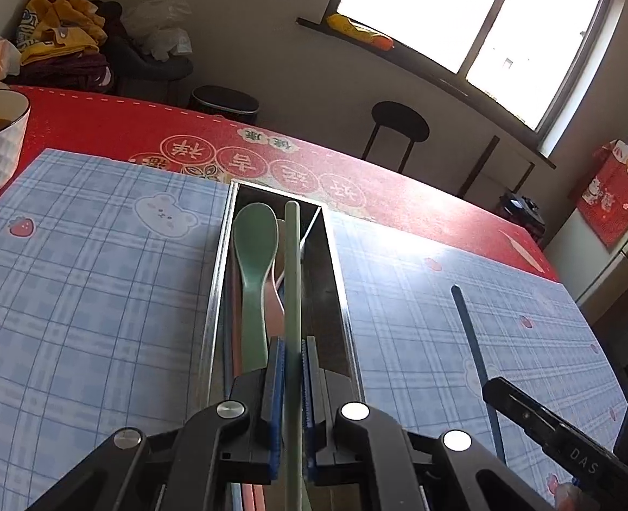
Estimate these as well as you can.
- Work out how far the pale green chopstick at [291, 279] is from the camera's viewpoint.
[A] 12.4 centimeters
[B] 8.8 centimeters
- [A]
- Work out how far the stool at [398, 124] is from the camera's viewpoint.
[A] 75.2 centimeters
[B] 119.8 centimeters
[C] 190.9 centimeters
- [B]
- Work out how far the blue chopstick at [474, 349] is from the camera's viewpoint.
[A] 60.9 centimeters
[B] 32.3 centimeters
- [B]
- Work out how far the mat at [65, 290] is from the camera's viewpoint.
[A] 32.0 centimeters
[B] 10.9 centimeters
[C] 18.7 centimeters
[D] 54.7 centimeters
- [C]
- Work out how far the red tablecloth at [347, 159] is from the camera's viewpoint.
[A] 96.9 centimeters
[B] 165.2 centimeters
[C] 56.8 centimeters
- [C]
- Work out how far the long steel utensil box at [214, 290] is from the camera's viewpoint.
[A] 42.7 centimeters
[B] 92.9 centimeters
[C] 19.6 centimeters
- [C]
